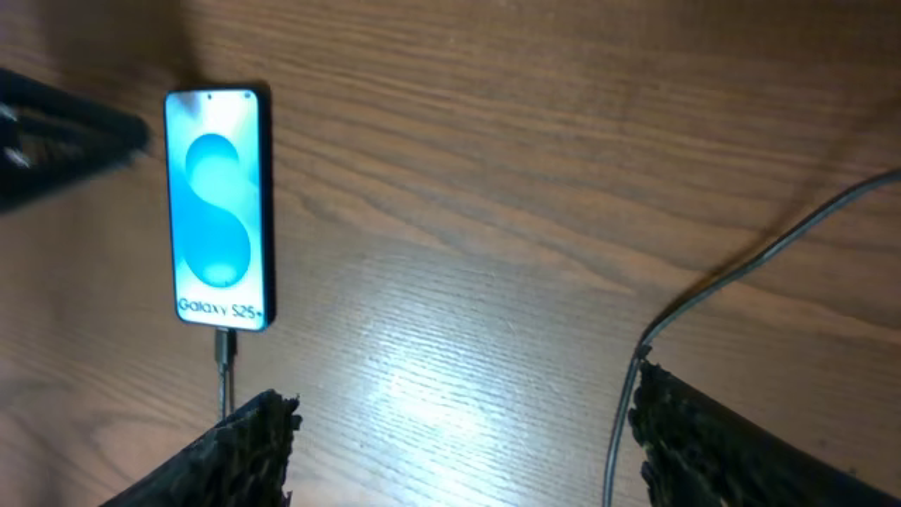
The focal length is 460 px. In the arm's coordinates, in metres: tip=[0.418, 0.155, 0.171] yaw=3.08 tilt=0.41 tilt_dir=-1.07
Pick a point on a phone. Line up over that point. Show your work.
Phone: at (217, 117)
Where the gripper would land: (515, 285)
Gap right in the picture: about -0.187 m
Gap up in the picture: about 0.101 m
Picture right, in the arm's axes = (cos(yaw), sin(yaw)) = (cos(3.08), sin(3.08)) = (-0.998, 0.062)
Picture up, in the arm's axes = (-sin(yaw), cos(yaw)) = (-0.062, -0.998)
Move = gap right * picture right + gap up * picture up = -0.187 * (-0.998, 0.062) + 0.101 * (-0.062, -0.998) = (0.180, -0.112) m
New position = tip + move = (0.418, 0.155) + (0.180, -0.112) = (0.598, 0.043) m
Distance to move = sqrt(0.180^2 + (-0.112)^2) = 0.212 m
Lined up to begin with (within 0.02 m)? 0.212 >= 0.02, so no
